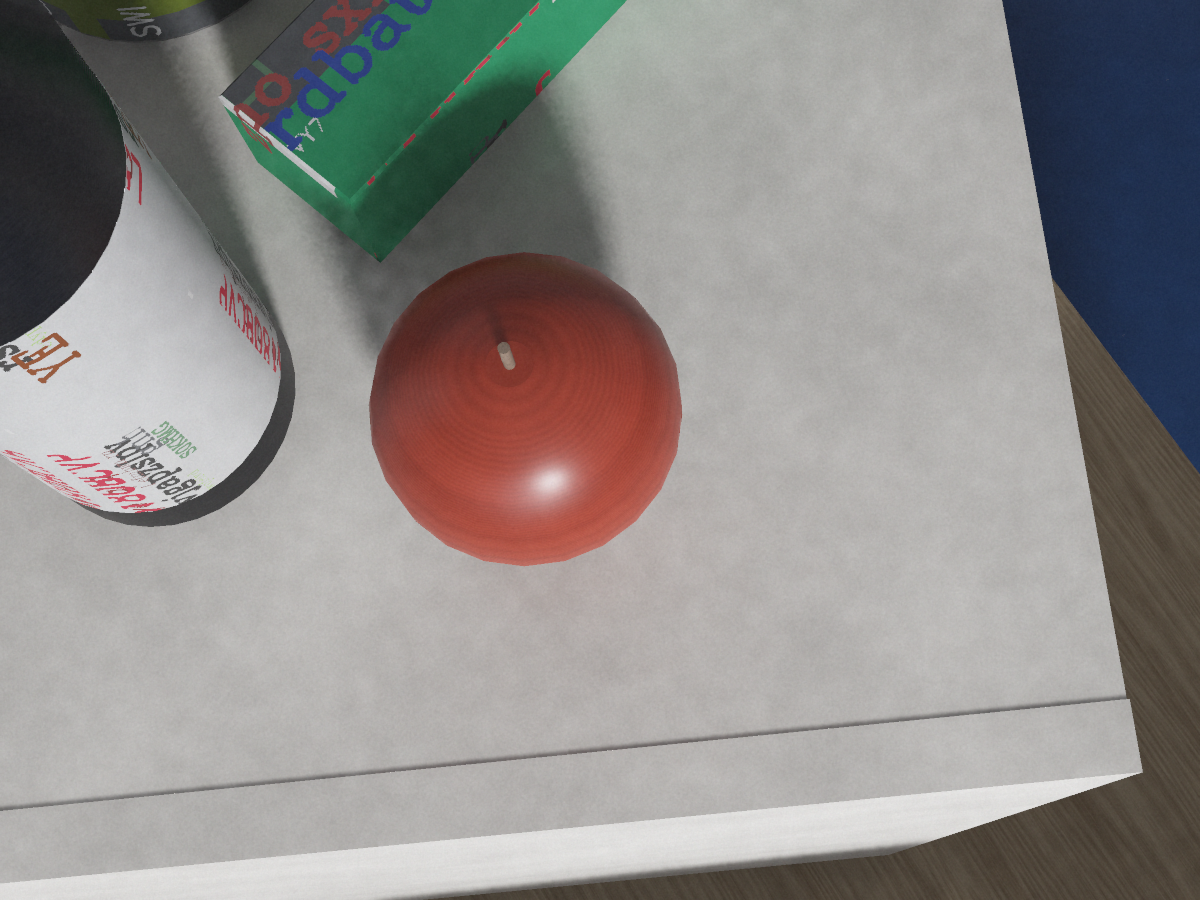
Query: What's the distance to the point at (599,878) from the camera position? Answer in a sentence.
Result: The depth is 82.6 cm.
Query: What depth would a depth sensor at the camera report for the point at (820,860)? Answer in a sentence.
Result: That's 88.8 cm.
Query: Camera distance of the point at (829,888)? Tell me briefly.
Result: Somewhere near 90.4 cm.
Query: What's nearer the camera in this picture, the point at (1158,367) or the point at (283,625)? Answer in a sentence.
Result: That's the point at (283,625).
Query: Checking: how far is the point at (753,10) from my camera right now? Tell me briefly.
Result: 43.2 cm, roughly.
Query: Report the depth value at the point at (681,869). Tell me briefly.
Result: Around 80.5 cm.
